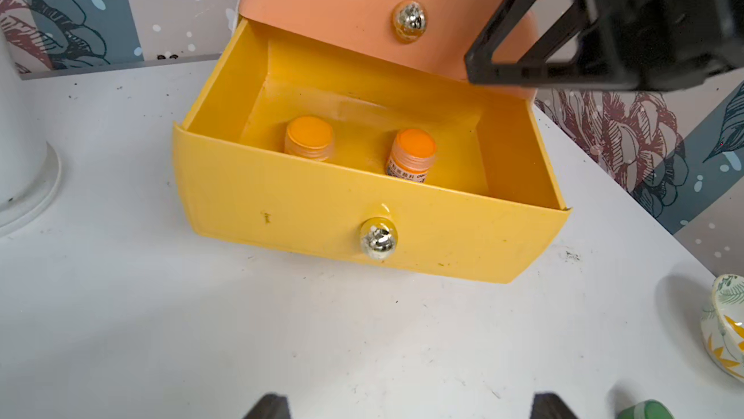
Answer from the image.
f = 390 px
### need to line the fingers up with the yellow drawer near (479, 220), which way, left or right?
Right

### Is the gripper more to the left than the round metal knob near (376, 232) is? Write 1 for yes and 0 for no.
0

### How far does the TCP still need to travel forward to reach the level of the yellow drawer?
137 millimetres

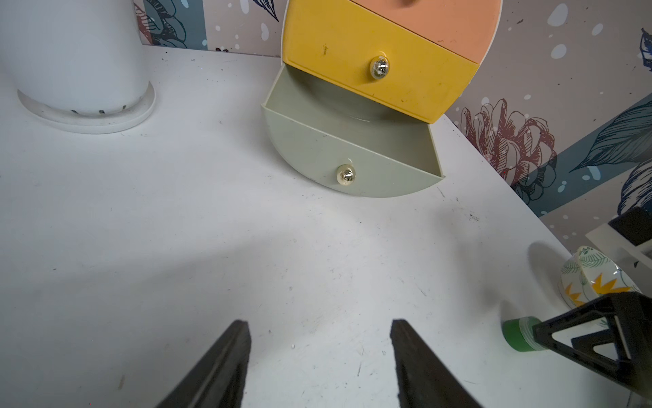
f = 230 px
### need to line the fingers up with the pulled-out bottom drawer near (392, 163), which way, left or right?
Right

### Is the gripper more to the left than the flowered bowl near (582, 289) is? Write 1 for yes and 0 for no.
1

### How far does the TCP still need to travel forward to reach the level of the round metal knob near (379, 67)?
236 millimetres

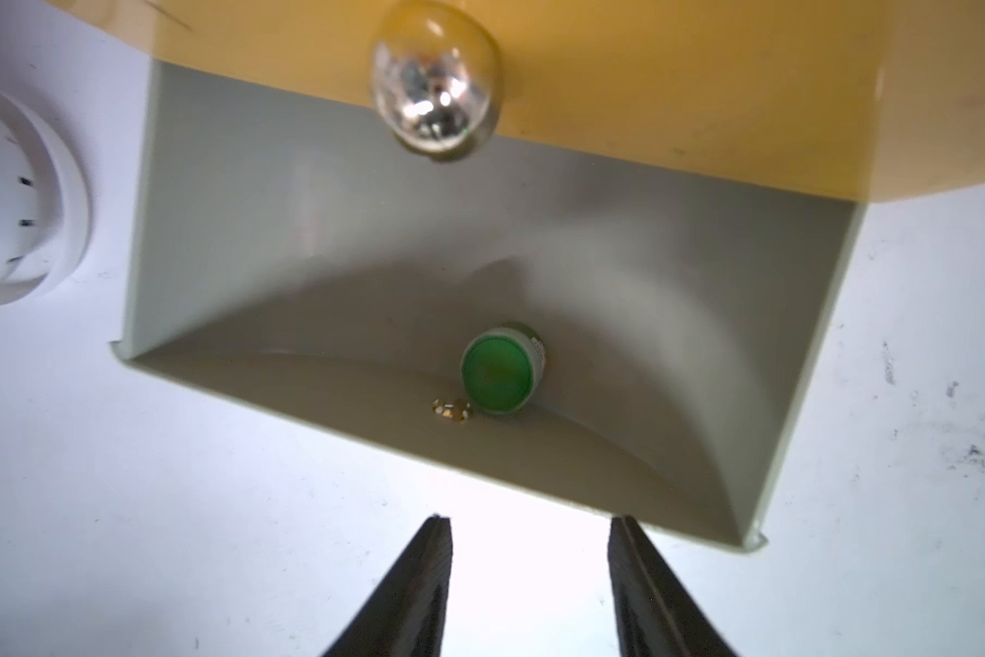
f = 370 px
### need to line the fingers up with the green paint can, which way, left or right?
Left

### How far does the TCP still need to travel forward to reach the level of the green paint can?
68 millimetres

